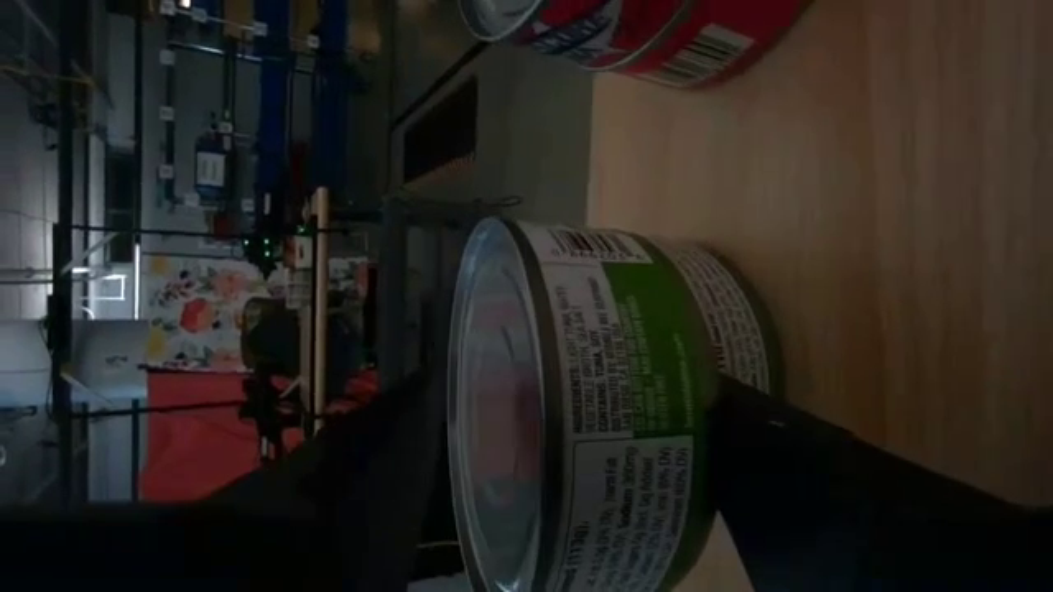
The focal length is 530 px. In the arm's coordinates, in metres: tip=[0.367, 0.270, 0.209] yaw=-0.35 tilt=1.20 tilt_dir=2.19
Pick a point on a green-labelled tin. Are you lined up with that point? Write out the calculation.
Green-labelled tin: at (601, 410)
Where the gripper would land if lowered vertically: (579, 393)
Gap right in the image ≈ 0.017 m
Gap up in the image ≈ -0.003 m
Image right, in the arm's axes = (cos(yaw), sin(yaw)) = (cos(-0.35), sin(-0.35)) = (0.939, -0.343)
Image up, in the arm's axes = (-sin(yaw), cos(yaw)) = (0.343, 0.939)
Move = gap right × image right + gap up × image up = 0.017 × (0.939, -0.343) + (-0.003) × (0.343, 0.939) = (0.015, -0.009) m
Goal = tip + move = (0.367, 0.270) + (0.015, -0.009) = (0.382, 0.261) m
Distance to move = √(0.015² + (-0.009)²) = 0.017 m
Lined up (within 0.02 m)? 0.017 < 0.02, so yes
